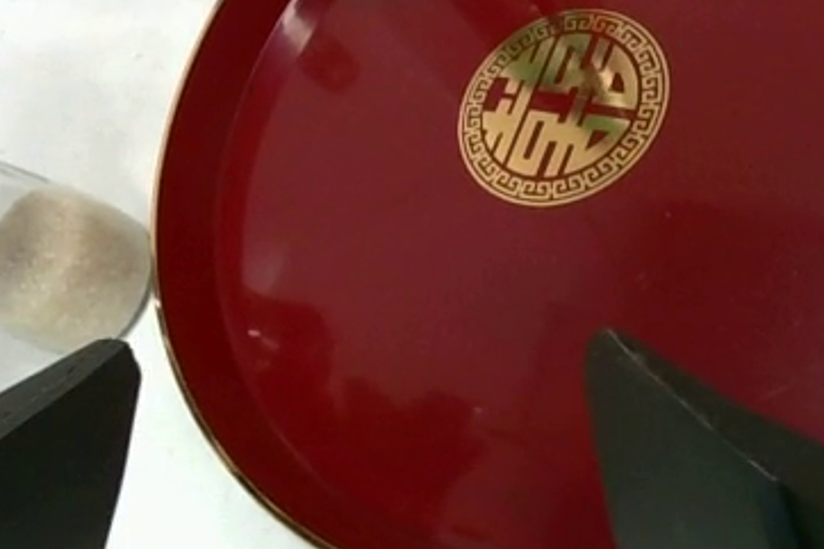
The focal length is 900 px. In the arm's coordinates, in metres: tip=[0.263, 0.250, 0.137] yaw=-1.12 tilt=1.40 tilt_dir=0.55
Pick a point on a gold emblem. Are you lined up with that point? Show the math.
Gold emblem: pixel (563, 105)
Spot straight below the gripper: (595, 488)
Error right in the picture: about 0.007 m, after correcting for the viewing angle (in raw pixels, the point is left of the landing spot)
Error up in the picture: about 0.118 m
Picture right, in the arm's axes = (cos(yaw), sin(yaw)) = (cos(-1.12), sin(-1.12)) = (0.436, -0.900)
Picture up, in the arm's axes = (-sin(yaw), cos(yaw)) = (0.900, 0.436)
Move = error right * picture right + error up * picture up = 0.007 * (0.436, -0.900) + 0.118 * (0.900, 0.436) = (0.109, 0.045) m
New position = tip + move = (0.263, 0.250) + (0.109, 0.045) = (0.372, 0.295) m
Distance to move = sqrt(0.109^2 + 0.045^2) = 0.118 m
Lined up (within 0.02 m)? 0.118 >= 0.02, so no
